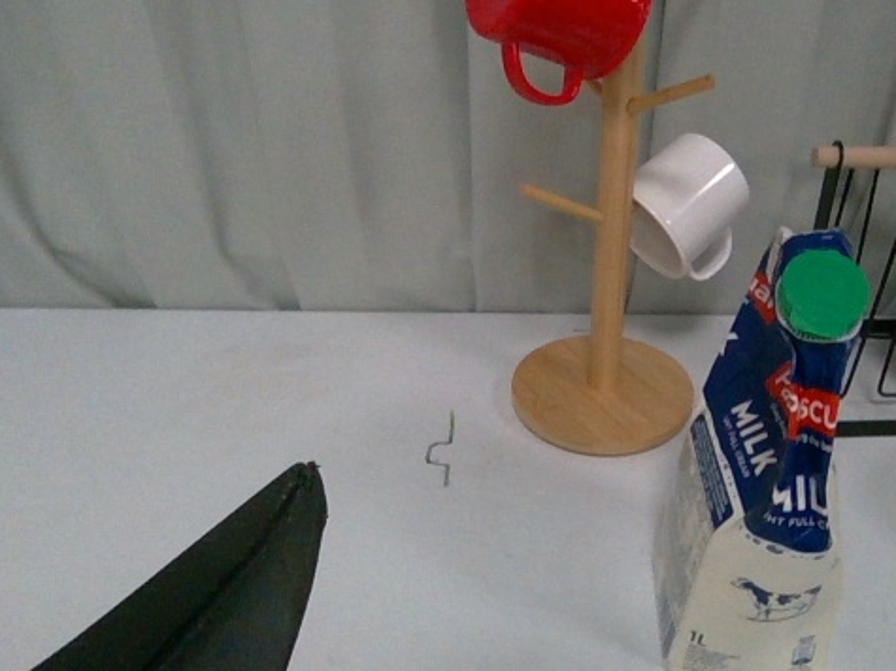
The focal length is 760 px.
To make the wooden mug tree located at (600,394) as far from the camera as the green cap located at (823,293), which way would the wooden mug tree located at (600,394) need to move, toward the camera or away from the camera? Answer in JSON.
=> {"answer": "toward the camera"}
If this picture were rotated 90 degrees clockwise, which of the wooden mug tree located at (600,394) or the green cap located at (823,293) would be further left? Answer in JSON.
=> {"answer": "the wooden mug tree"}
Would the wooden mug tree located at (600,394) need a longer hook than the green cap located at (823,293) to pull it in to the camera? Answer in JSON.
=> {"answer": "yes"}
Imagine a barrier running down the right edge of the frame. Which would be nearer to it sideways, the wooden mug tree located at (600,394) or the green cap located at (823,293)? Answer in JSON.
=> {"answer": "the green cap"}
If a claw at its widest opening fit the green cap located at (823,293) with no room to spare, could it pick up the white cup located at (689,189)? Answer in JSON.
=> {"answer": "no"}
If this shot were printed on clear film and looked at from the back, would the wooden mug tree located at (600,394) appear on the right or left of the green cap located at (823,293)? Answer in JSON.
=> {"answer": "right"}
